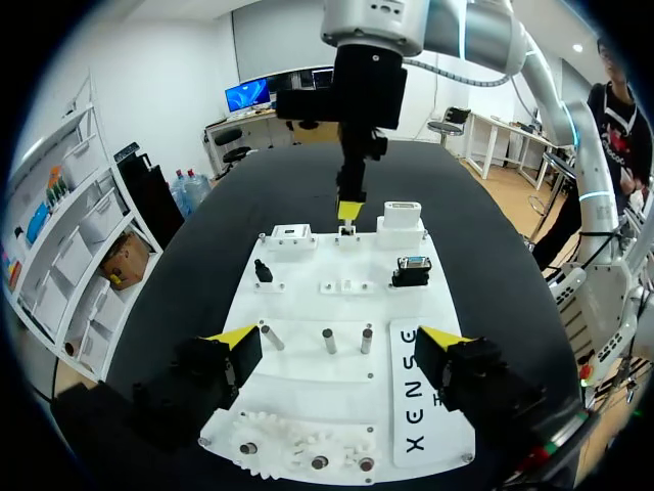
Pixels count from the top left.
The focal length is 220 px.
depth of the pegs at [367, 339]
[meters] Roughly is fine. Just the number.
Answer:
0.16
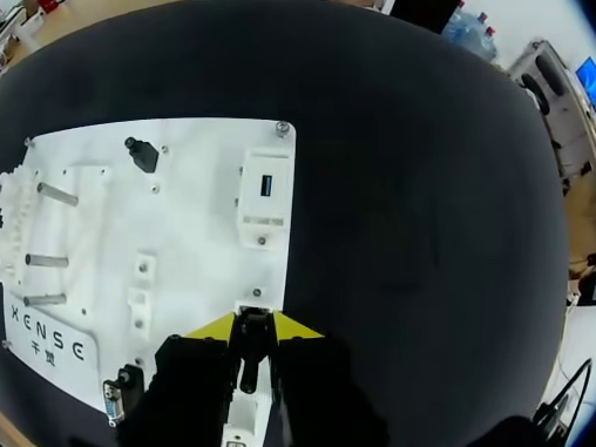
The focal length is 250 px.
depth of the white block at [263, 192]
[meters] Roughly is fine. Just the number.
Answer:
0.13
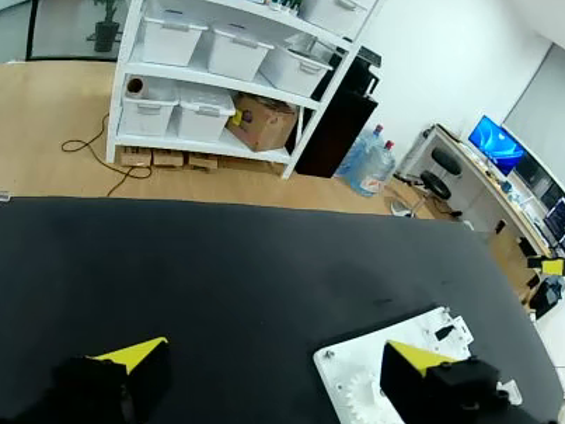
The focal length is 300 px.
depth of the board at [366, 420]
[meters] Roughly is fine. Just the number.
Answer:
0.23
